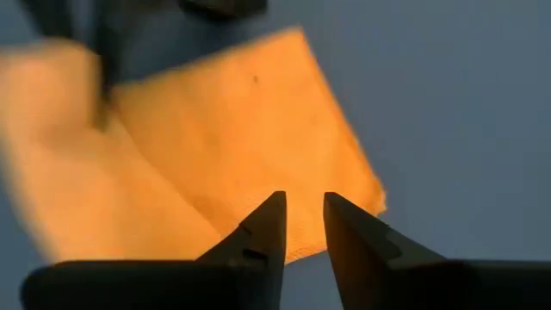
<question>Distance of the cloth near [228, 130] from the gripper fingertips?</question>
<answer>Around 10.3 cm to the cloth near [228, 130].</answer>
